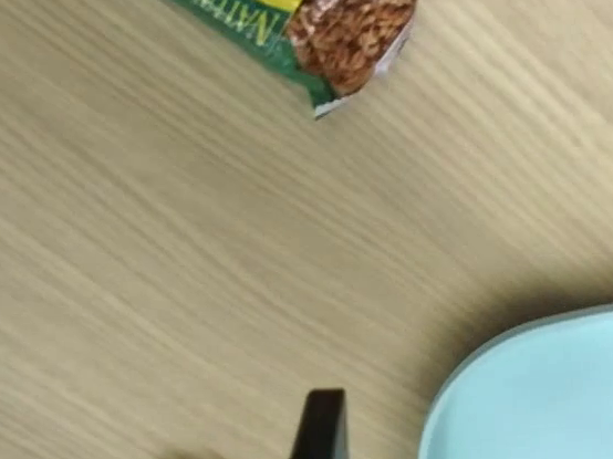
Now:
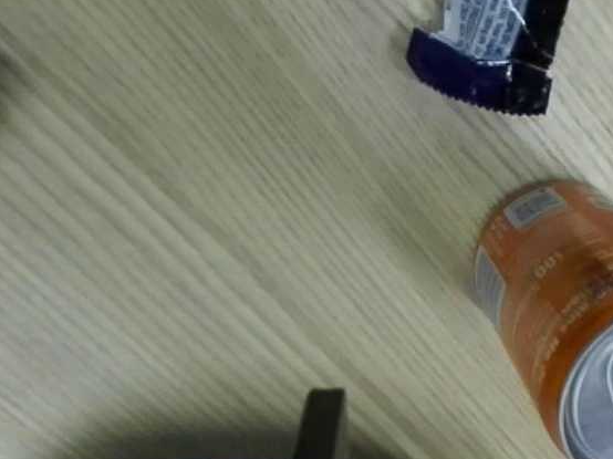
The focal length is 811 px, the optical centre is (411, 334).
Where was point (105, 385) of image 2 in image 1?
[495, 251]
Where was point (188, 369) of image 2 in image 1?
[563, 228]
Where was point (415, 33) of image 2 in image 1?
out of view
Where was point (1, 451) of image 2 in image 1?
[409, 323]
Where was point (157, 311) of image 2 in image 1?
[539, 177]
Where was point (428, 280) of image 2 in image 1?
out of view
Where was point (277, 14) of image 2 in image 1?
out of view
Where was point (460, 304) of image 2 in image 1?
out of view
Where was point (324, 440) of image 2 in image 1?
on the gripper
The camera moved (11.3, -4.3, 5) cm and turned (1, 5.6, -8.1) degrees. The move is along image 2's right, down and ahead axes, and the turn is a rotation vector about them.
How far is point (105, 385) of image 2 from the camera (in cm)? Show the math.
Same point in image 1: (495, 251)
Lens distortion: small
Corrected for the turn = (495, 251) rotated by (-1, -5.6, 8.1) degrees = (425, 273)
Disparity in x = 425 - 105 = 320 px
Pixels from centre = 425 - 411 = 14 px
Depth = (focal length * move right - pixels from centre * move ahead) / disparity = (811 * 11.3 - 14 * 5) / 320 = (9164.3 - 70) / 320 = 9094.3 / 320 = 28.4 cm
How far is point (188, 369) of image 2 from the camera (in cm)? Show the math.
Same point in image 1: (563, 228)
Lens distortion: small
Corrected for the turn = (563, 228) rotated by (-1, -5.6, 8.1) degrees = (494, 260)
Disparity in x = 494 - 188 = 306 px
Pixels from centre = 494 - 411 = 83 px
Depth = (focal length * move right - pixels from centre * move ahead) / disparity = (811 * 11.3 - 83 * 5) / 306 = (9164.3 - 415) / 306 = 8749.3 / 306 = 28.6 cm
